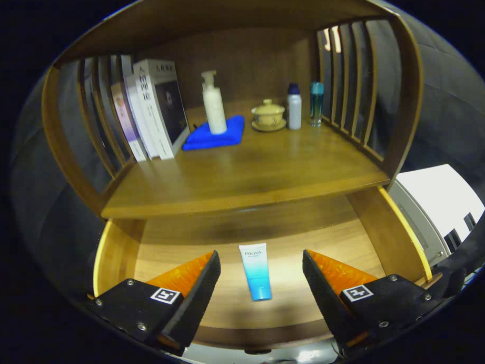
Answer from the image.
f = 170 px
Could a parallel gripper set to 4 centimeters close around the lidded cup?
no
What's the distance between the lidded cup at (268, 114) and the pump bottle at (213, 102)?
roughly 13.1 centimeters
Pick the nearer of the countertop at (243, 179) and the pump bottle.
the countertop
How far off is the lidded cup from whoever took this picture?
roughly 37.1 centimeters
